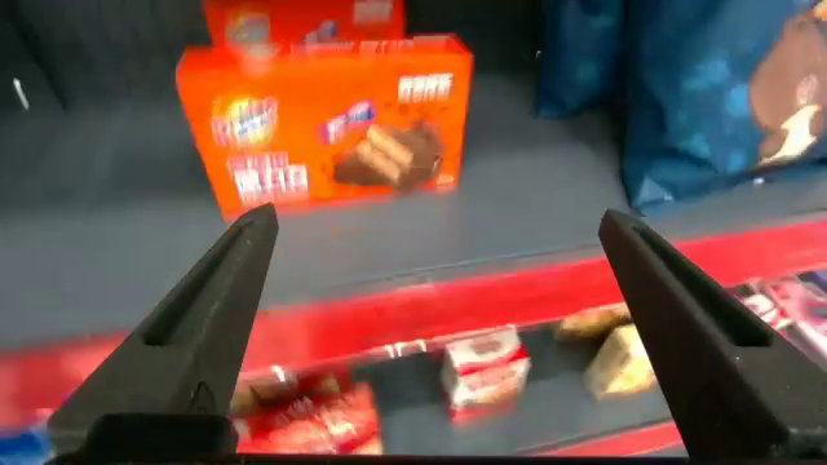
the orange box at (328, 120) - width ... 10.7 cm
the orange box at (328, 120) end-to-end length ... 17.9 cm
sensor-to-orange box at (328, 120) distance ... 28.2 cm
